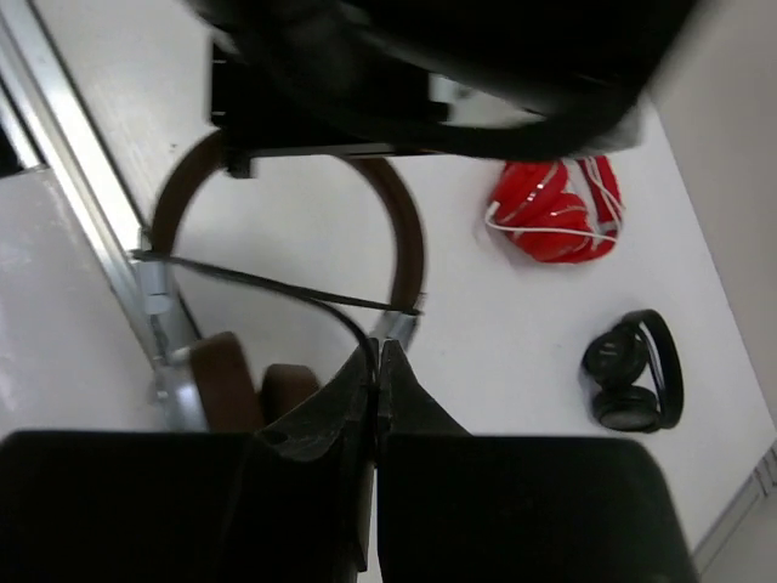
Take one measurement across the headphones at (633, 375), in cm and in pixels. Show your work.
Real span ≈ 13.2 cm
Edges: (621, 320), (646, 432)
Span in the image = √((646 − 621)² + (432 − 320)²) = 115 px
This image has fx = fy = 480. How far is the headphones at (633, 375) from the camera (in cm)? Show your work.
Distance from the camera = focal length × real span / span in the image = 480 × 13.2 / 115 = 55.1 cm
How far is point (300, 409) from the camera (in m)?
0.087
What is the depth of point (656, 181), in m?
0.679
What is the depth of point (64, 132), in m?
0.355
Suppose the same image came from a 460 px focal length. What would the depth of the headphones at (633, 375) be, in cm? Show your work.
Distance from the camera = focal length × real span / span in the image = 460 × 13.2 / 115 = 52.8 cm
